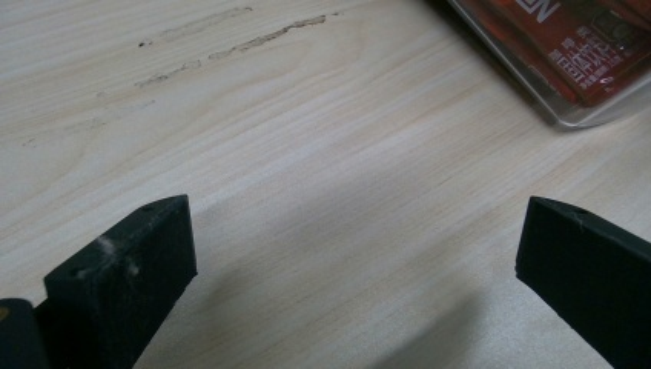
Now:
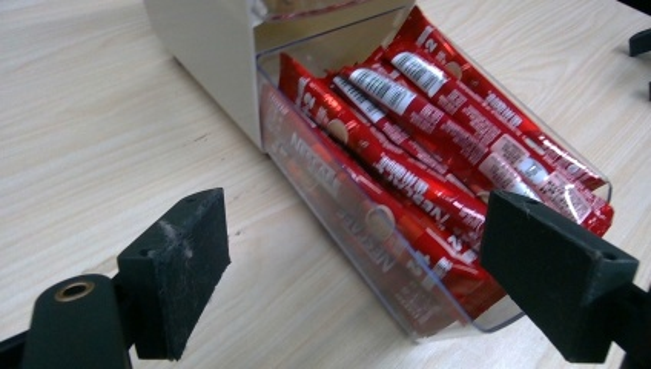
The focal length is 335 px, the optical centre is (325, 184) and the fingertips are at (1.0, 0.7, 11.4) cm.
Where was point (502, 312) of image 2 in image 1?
out of view
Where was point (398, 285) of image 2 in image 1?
[556, 39]
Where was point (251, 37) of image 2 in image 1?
out of view
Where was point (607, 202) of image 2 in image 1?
out of view
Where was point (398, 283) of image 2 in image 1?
[557, 37]
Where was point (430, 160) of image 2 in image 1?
out of view
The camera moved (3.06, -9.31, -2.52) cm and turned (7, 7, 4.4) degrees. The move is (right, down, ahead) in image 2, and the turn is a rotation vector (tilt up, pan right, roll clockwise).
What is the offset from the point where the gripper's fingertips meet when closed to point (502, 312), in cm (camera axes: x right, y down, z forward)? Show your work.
Same point in image 1: out of view, so can't triangulate
Depth by eye ≈ 12.4 cm
Right of the camera = (x - centre x) × depth / focal length = (502 - 325) × 12.4 / 335 = 6.6 cm
Down from the camera = (y - centre y) × depth / focal length = (312 - 184) × 12.4 / 335 = 4.7 cm
Offset = (right, down, depth) - fingertips = (6.6, 4.7, 12.4) - (1.0, 0.7, 11.4) = (5.6, 4.0, 1.0) cm
Between the fingers? no
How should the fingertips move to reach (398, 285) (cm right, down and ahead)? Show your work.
Same point in image 1: (556, 39)
Lens distortion: small
Without the rotation = (556, 39) rotated by (-7, -7, -4.4) degrees = (483, 80)
Shift in y = 80 - 285 = -205 px
Pixels from centre = 80 - 184 = -104 px
Depth = (focal length × move down - pixels from centre × move ahead) / shift = (335 × (-9.31) - (-104) × (-2.52)) / (-205) = (-3118.85 - 262.08) / (-205) = -3380.93 / (-205) = 16.5 cm
Right of the camera = (x - centre x) × depth / focal length = (398 - 325) × 16.5 / 335 = 3.6 cm
Down from the camera = (y - centre y) × depth / focal length = (285 - 184) × 16.5 / 335 = 5.0 cm
Offset = (right, down, depth) - fingertips = (3.6, 5.0, 16.5) - (1.0, 0.7, 11.4) = (2.6, 4.3, 5.1) cm
Between the fingers? no
